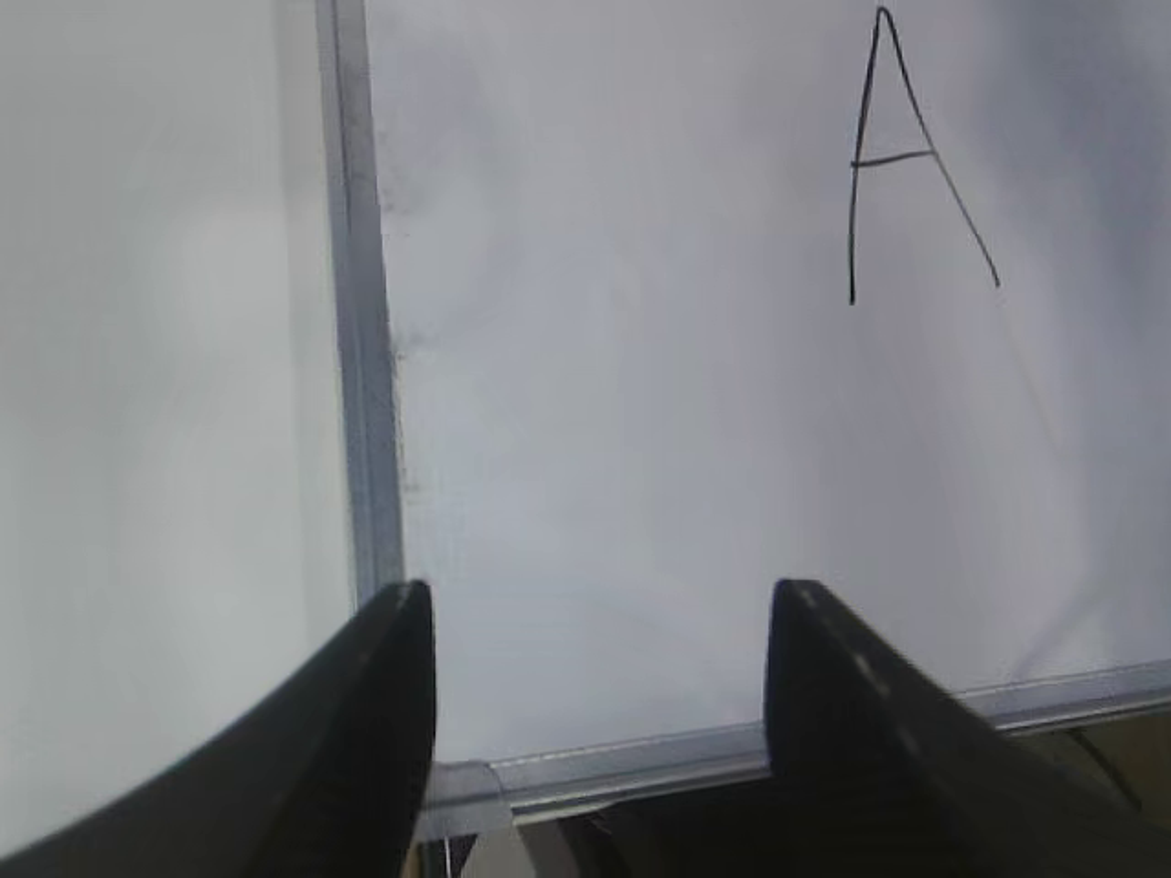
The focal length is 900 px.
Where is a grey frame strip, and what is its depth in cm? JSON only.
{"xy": [355, 218], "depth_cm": 33.0}
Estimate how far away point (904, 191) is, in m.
0.376
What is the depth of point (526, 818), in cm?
30.9
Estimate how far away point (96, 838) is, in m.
0.064
